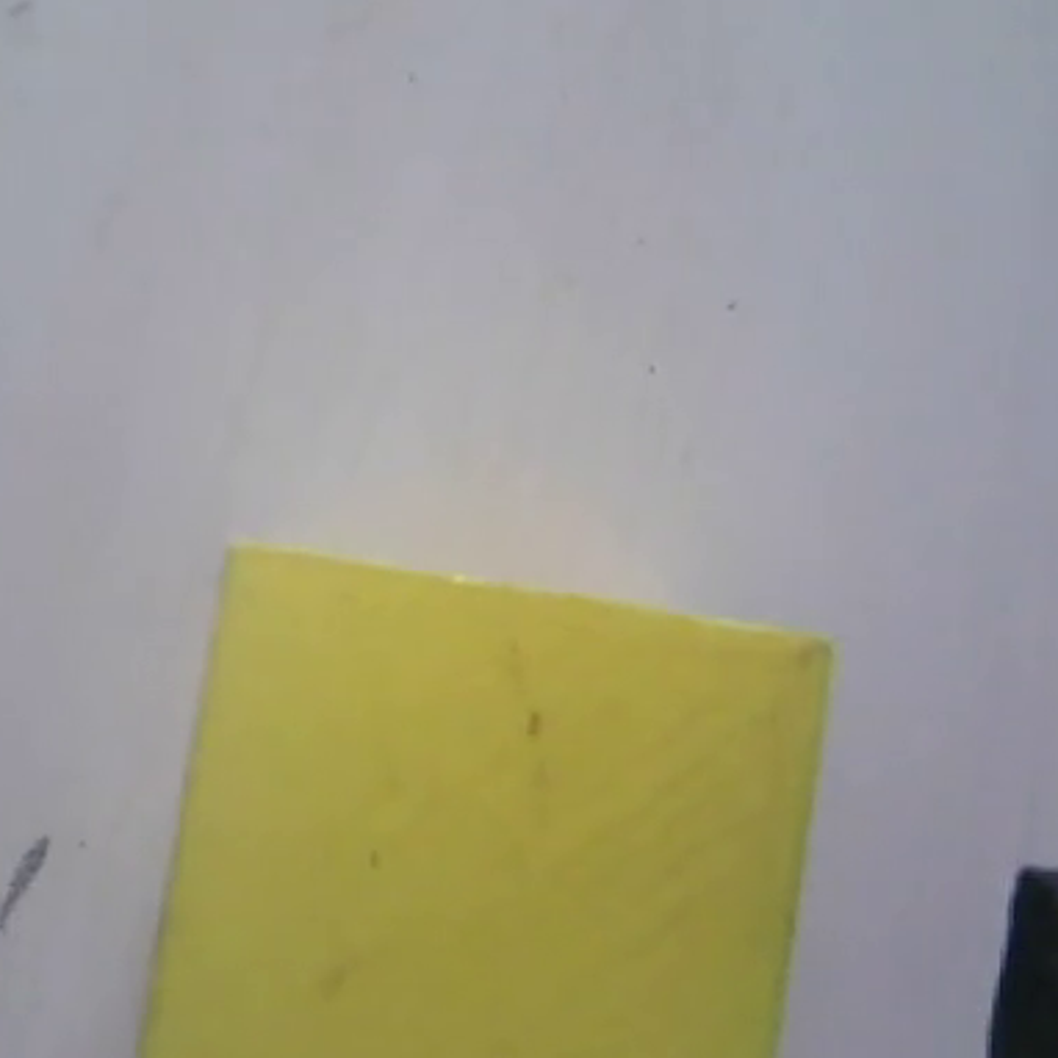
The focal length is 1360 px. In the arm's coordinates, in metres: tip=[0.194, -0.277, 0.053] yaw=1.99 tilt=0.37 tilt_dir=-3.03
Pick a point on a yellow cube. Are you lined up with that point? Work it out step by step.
Yellow cube: at (474, 948)
Going straight down, the gripper lands at: (496, 945)
Offset right in the image: about -0.002 m
Offset up in the image: about 0.000 m
Image right, in the arm's axes = (cos(yaw), sin(yaw)) = (cos(1.99), sin(1.99)) = (-0.407, 0.913)
Image up, in the arm's axes = (-sin(yaw), cos(yaw)) = (-0.913, -0.407)
Move = offset right * image right + offset up * image up = -0.002 * (-0.407, 0.913) + 0.000 * (-0.913, -0.407) = (0.001, -0.002) m
Goal = tip + move = (0.194, -0.277) + (0.001, -0.002) = (0.195, -0.279) m
Length of the move = sqrt(0.001^2 + (-0.002)^2) = 0.002 m
Lined up (within 0.02 m)? 0.002 < 0.02, so yes
